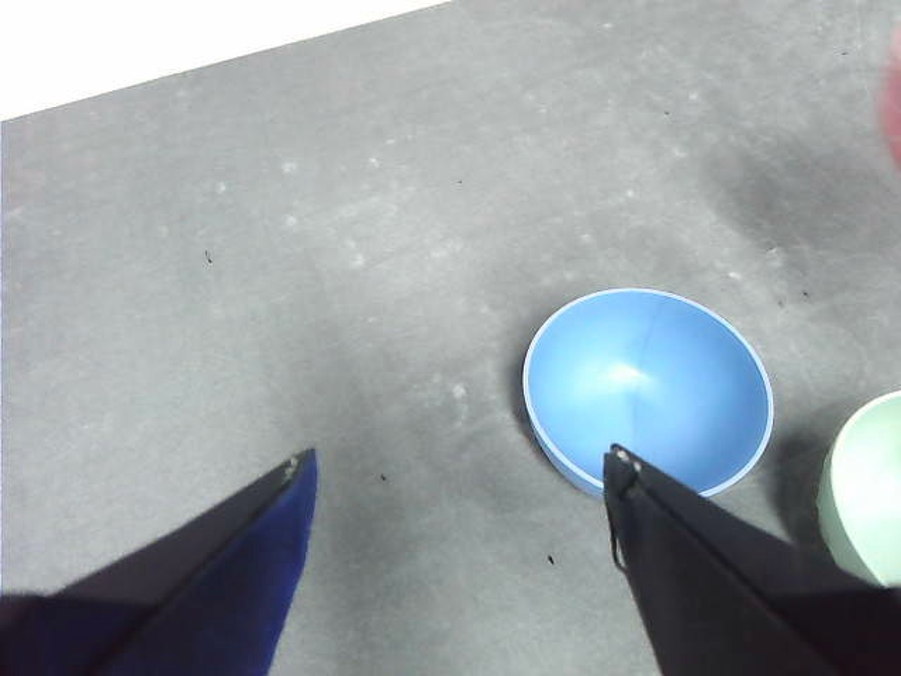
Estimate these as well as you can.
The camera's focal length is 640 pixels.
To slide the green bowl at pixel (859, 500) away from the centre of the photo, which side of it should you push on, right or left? left
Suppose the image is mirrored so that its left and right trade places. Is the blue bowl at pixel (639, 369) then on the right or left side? left
